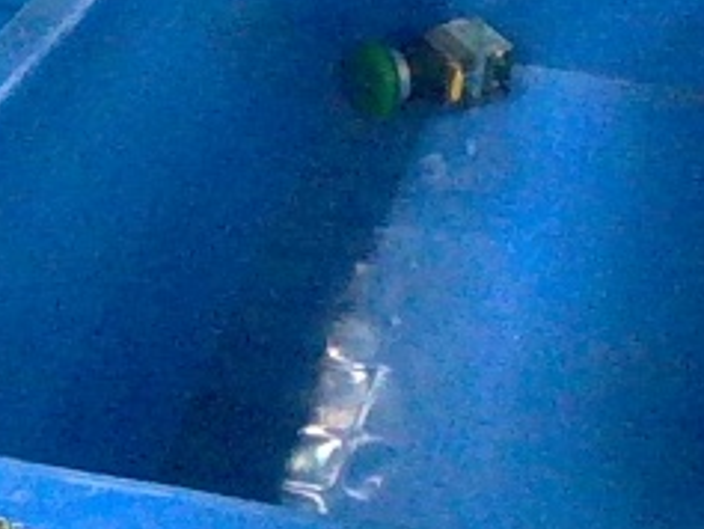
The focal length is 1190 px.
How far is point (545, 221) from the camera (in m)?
0.545
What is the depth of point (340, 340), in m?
0.480
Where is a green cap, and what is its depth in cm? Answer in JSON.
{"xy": [372, 66], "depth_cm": 58.6}
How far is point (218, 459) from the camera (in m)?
0.429
